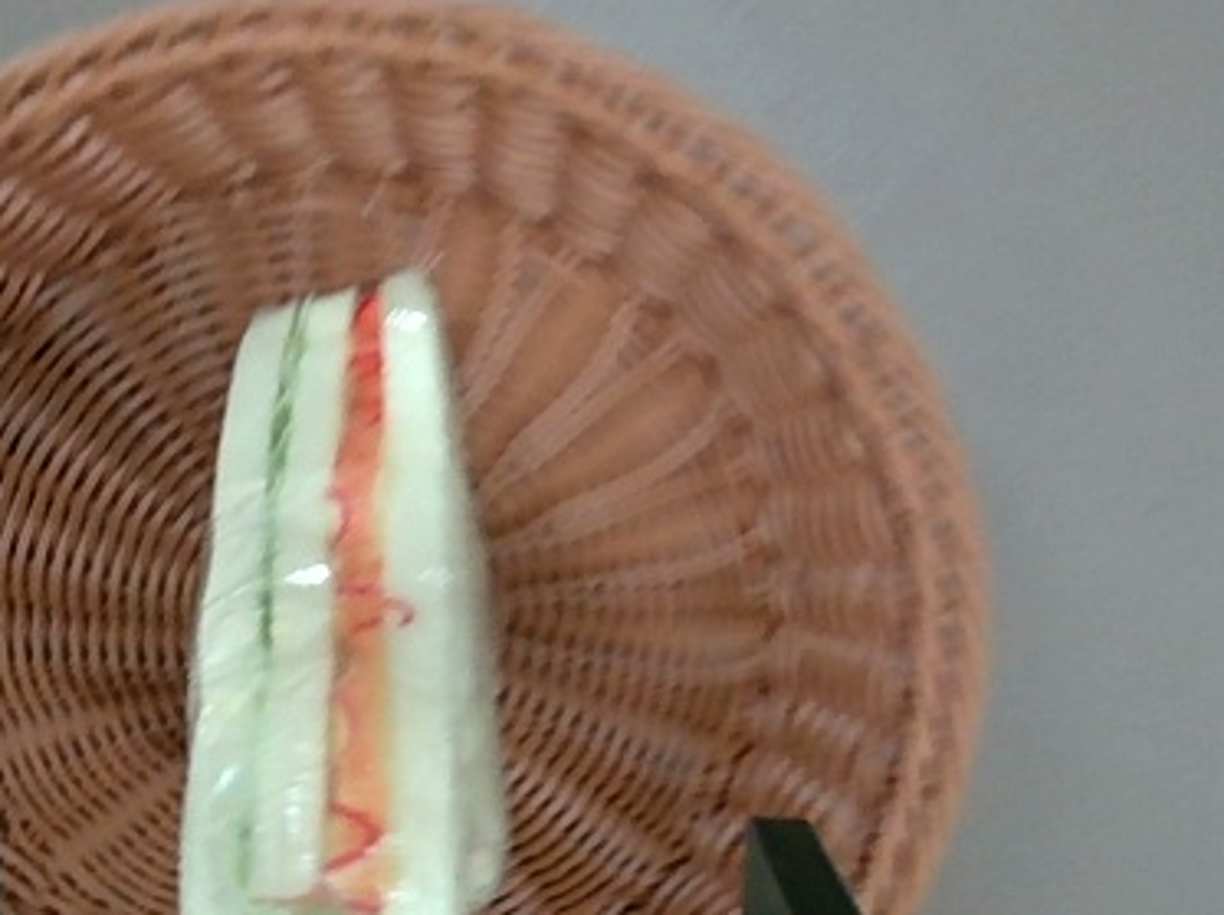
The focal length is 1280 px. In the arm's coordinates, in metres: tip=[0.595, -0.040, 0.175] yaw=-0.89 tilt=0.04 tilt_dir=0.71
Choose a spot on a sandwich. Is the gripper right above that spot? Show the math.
Sandwich: at (342, 677)
Spot straight below the gripper: (407, 665)
Offset right in the picture ~ -0.011 m
Offset up in the picture ~ -0.001 m
Picture right, in the arm's axes = (cos(yaw), sin(yaw)) = (cos(-0.89), sin(-0.89)) = (0.629, -0.777)
Picture up, in the arm's axes = (-sin(yaw), cos(yaw)) = (0.777, 0.629)
Move = offset right * picture right + offset up * picture up = -0.011 * (0.629, -0.777) + (-0.001) * (0.777, 0.629) = (-0.008, 0.008) m
Target = tip + move = (0.595, -0.040) + (-0.008, 0.008) = (0.587, -0.032) m
Distance to move = sqrt((-0.008)**2 + 0.008**2) = 0.011 m
Lined up (within 0.02 m)? 0.011 < 0.02, so yes
